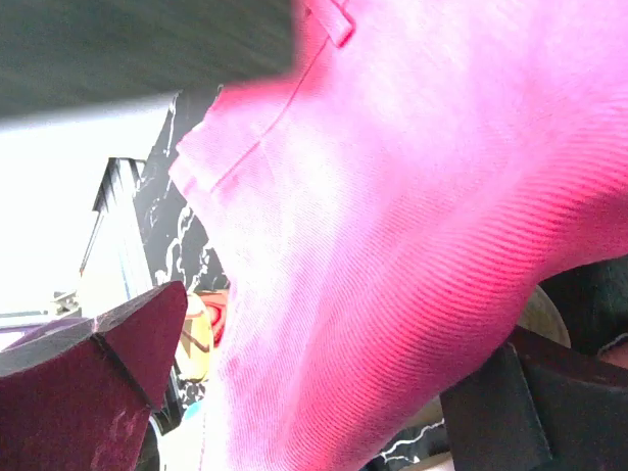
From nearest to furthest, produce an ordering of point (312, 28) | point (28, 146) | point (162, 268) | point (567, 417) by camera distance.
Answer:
point (567, 417) < point (312, 28) < point (162, 268) < point (28, 146)

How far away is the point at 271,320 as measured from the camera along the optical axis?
0.200 m

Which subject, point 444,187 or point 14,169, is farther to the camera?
point 14,169

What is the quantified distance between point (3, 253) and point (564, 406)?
2.248ft

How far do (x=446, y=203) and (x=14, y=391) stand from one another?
12.4cm

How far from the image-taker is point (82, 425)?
0.086m

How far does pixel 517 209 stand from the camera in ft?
0.274

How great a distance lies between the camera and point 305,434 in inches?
4.35

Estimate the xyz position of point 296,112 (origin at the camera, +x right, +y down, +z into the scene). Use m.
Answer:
(-0.008, -0.061, 0.222)

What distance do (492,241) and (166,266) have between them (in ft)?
1.215

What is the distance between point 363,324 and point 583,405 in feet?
0.153

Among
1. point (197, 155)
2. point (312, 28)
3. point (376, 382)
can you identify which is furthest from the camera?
point (197, 155)

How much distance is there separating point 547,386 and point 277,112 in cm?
19.6

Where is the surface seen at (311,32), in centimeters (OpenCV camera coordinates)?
(-0.1, -9.7, 21.2)

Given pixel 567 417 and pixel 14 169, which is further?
pixel 14 169

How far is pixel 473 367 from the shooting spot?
9.3 cm

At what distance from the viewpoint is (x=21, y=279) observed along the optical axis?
0.640 meters

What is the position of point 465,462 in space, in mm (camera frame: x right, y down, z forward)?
(38, 56, 108)

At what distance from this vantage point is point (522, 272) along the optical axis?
83 mm

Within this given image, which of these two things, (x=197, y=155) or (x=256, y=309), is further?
(x=197, y=155)

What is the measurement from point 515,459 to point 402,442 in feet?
0.441

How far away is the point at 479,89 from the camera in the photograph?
146 millimetres

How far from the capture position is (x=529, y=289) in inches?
3.41
